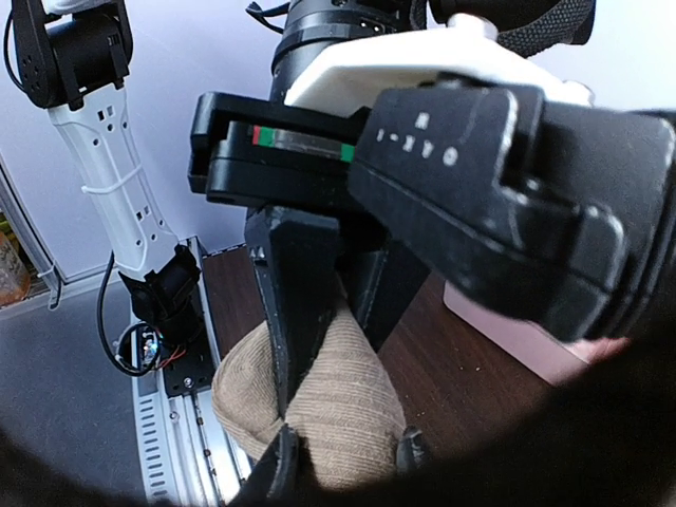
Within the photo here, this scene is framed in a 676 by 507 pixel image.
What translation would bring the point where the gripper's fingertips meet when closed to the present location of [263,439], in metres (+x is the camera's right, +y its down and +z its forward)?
(-0.027, 0.006, 0.010)

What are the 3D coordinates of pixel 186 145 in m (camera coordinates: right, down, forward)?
(-0.253, -0.171, 0.524)

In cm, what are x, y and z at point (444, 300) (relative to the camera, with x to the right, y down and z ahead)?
(14.1, 6.9, 48.6)

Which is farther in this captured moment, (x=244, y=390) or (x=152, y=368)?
(x=152, y=368)

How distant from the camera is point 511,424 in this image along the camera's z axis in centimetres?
35.0

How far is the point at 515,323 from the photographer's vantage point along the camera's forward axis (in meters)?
0.38

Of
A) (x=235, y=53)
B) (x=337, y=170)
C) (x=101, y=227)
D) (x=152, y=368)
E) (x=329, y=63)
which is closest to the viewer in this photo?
(x=329, y=63)

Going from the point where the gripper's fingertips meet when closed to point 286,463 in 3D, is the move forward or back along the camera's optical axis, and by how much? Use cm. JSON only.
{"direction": "back", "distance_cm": 2.0}

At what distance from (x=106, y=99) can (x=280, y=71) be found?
0.23 metres

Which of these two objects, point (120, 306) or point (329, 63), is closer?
point (329, 63)

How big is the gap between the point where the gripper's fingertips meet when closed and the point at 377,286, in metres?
0.05

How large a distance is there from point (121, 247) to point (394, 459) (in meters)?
0.34

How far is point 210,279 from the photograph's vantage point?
1.787ft

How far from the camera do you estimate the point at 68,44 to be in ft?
0.62

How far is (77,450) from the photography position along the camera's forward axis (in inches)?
12.19

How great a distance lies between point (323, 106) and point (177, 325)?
15.72 inches

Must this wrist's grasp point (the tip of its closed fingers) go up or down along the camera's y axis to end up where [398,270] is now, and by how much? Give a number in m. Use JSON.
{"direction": "up", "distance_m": 0.049}

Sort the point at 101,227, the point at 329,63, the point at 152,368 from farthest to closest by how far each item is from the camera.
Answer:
the point at 101,227
the point at 152,368
the point at 329,63

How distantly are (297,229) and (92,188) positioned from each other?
0.960 ft

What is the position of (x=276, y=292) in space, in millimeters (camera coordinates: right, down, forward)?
(-19, 11, 99)

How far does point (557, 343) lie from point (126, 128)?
492 mm

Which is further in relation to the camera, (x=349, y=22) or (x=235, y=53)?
(x=235, y=53)

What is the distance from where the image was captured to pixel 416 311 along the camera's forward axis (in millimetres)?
488

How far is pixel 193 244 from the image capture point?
61.0 cm

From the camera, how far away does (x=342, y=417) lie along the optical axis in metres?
0.09

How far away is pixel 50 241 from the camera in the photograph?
487mm

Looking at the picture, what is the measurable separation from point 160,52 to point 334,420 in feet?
1.77
